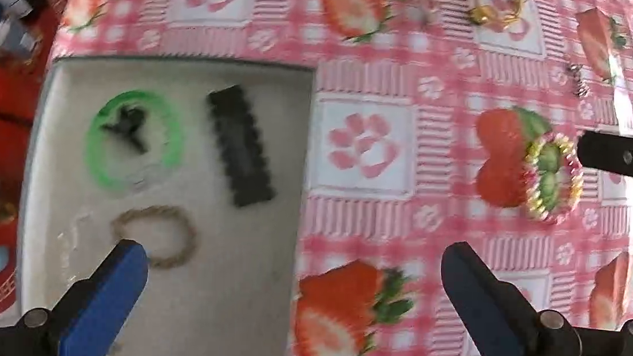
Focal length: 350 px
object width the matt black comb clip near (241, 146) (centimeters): 3
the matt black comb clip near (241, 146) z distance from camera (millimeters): 234
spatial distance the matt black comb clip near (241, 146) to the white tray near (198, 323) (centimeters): 13
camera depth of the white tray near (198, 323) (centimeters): 21
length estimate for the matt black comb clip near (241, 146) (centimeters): 8
